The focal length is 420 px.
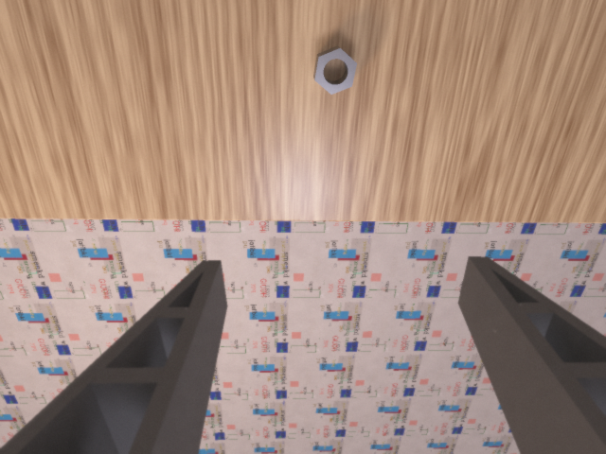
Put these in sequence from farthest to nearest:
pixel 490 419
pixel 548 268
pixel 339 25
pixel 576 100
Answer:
pixel 490 419, pixel 548 268, pixel 576 100, pixel 339 25

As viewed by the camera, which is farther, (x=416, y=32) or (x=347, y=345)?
(x=347, y=345)

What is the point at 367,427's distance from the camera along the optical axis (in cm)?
193.5

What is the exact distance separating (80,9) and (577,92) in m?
0.430

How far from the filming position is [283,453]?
78.79 inches

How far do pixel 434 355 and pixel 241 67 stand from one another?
5.337ft

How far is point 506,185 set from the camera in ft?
1.385

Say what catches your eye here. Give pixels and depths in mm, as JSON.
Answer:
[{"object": "nut", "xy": [347, 73], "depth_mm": 344}]

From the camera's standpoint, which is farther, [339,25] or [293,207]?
[293,207]

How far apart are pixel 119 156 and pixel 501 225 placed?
1.333 m

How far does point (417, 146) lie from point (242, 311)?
4.139ft

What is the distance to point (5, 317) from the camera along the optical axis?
4.941ft

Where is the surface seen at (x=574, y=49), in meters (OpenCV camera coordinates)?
(0.234, -0.153, 0.360)

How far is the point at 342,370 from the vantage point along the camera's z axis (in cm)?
173.3

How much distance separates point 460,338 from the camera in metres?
1.674

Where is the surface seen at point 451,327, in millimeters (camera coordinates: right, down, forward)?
(585, 398, 1643)

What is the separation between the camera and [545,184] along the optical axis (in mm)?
424

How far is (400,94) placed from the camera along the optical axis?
1.218 ft
